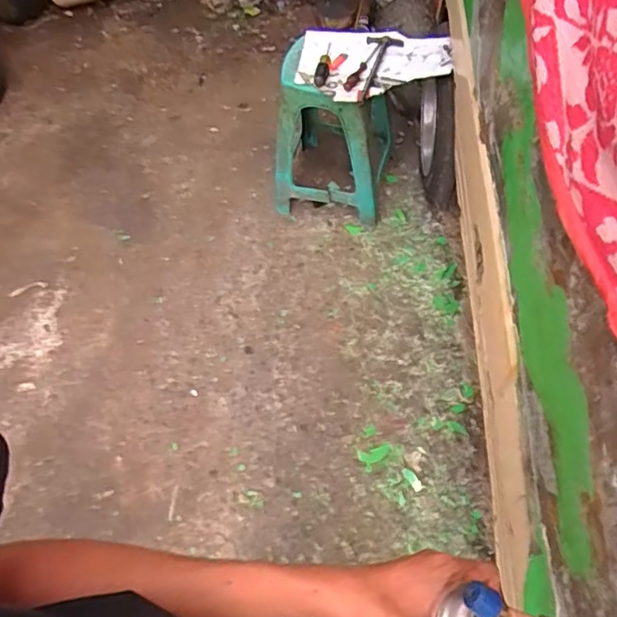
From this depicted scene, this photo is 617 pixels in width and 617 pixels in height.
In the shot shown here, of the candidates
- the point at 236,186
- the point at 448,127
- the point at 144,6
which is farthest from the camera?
the point at 144,6

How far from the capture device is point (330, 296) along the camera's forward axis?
1611 millimetres

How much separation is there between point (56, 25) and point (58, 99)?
16.84 inches

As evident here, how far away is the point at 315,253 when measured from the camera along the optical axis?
1685 mm

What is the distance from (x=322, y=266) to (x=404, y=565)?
4.220ft

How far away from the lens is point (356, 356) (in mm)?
1511

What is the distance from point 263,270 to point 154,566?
1282 mm

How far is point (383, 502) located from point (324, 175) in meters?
1.021

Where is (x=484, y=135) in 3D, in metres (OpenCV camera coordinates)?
(0.328, -0.322, 1.004)

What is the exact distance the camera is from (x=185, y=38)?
2.316 meters

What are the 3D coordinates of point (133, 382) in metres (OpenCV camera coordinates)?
(-0.456, 0.195, 1.546)

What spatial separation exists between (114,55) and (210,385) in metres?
1.501

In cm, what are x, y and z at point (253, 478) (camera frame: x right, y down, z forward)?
(-12.9, 41.0, 139.3)

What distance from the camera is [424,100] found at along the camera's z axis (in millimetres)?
1682

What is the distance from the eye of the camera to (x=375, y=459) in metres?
1.373

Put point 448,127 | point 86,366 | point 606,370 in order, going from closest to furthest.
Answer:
point 606,370 → point 448,127 → point 86,366

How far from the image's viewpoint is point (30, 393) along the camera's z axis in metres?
1.558

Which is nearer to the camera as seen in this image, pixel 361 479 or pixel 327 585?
pixel 327 585

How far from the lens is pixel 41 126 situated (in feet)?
6.783

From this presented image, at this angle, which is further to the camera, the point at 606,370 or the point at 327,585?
the point at 606,370

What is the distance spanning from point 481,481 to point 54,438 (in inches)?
41.68

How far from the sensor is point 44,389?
1560 millimetres

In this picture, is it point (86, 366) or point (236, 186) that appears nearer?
point (86, 366)
